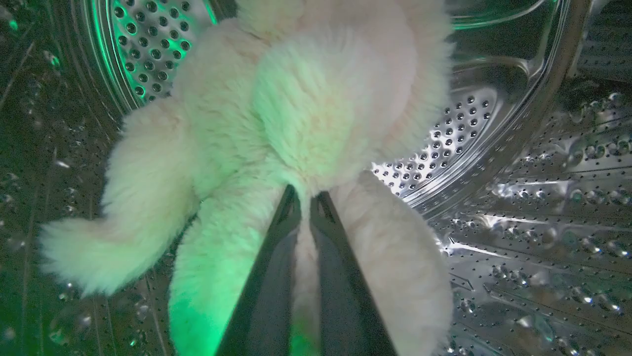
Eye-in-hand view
Checking: how far is the surface at (457, 127) from my camera right now, in centimetres? Roughly is fine. 30
How far are the surface at (550, 84) and the surface at (457, 127) from each other, in centimetres? Roughly is fine. 11
Work out how far the surface at (515, 81) is from the camera's viewpoint. (in centimetres) Roughly is fine. 27
How much more remote from the camera is the surface at (445, 156) than the surface at (486, 73), in centimetres? Roughly is fine. 5
distance camera the surface at (550, 84)
(in centimetres) Roughly is fine. 26
What is the Euclidean distance between the surface at (472, 98) and the surface at (445, 156), in centimetres? Roughly is fine. 8
